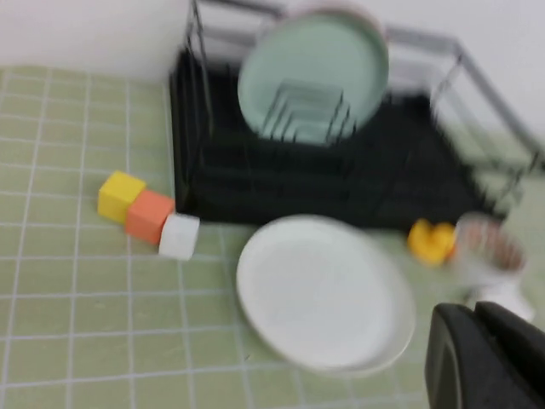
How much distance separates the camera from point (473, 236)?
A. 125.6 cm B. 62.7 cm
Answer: B
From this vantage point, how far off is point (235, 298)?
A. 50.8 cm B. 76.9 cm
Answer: A
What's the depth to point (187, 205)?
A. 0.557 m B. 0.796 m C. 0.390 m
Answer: A
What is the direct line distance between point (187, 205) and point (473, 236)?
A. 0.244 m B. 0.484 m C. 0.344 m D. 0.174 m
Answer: C
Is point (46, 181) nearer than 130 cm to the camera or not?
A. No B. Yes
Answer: B
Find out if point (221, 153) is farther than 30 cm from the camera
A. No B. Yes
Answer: B
